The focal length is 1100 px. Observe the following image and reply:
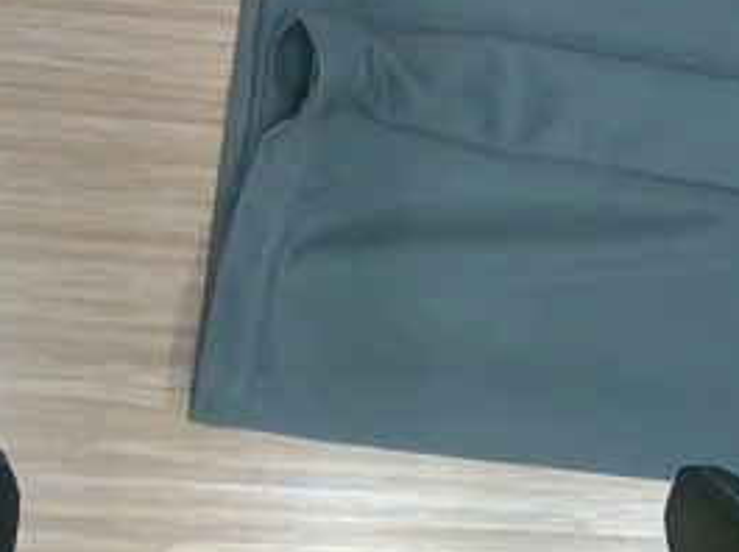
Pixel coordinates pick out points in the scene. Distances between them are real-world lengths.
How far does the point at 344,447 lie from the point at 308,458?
0.011 metres

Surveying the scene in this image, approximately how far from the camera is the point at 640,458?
33.0 cm

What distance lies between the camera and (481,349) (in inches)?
12.67

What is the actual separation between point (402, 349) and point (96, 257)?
91mm

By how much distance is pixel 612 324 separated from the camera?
1.072 feet

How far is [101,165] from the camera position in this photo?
310 mm

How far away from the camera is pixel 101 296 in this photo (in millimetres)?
312

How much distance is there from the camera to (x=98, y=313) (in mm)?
312

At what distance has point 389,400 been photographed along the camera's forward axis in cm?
31.9

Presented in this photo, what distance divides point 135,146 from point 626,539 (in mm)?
188

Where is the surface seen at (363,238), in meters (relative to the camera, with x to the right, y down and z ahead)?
(-0.002, -0.010, 0.316)

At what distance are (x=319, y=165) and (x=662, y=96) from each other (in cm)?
10.4

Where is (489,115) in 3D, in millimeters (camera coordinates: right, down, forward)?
(34, -46, 318)

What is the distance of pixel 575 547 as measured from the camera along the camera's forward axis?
331 mm

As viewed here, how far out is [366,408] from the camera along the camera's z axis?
1.046 ft

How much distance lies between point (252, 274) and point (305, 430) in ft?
0.157

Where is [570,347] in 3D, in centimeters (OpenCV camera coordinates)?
(6.0, 2.1, 32.5)

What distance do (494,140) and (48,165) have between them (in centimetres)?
12.6
